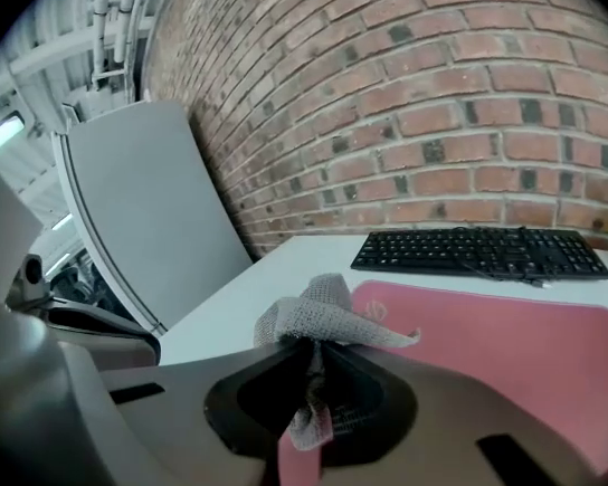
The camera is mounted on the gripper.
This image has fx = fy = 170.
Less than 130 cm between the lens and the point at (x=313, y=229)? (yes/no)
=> Yes.
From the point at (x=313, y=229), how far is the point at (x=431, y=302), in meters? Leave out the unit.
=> 0.405
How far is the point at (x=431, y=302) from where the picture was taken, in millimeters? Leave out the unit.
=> 170
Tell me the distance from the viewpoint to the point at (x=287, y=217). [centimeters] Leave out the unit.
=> 58.4
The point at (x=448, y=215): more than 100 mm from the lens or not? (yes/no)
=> Yes.
